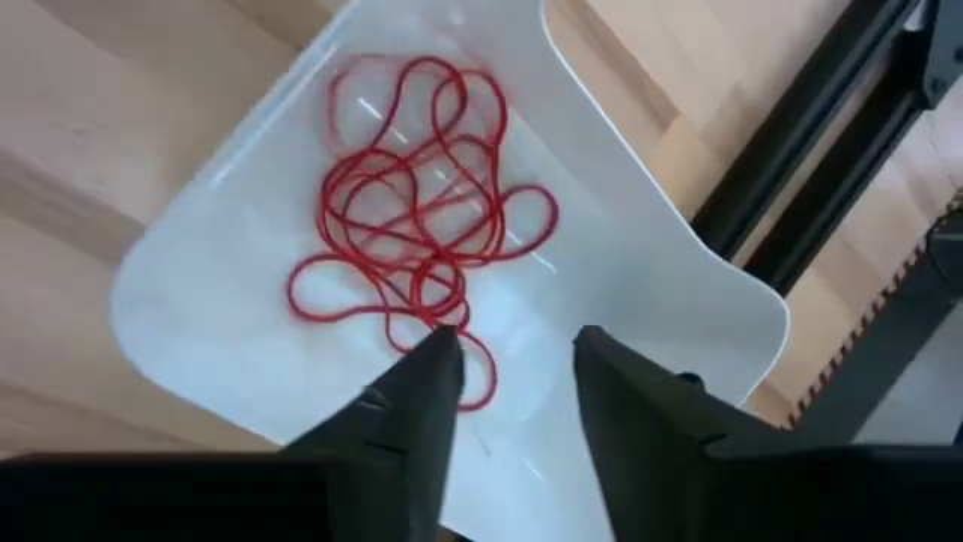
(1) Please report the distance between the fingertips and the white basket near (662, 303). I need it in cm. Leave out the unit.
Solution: 13.0
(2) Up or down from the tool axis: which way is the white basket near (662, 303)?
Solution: down
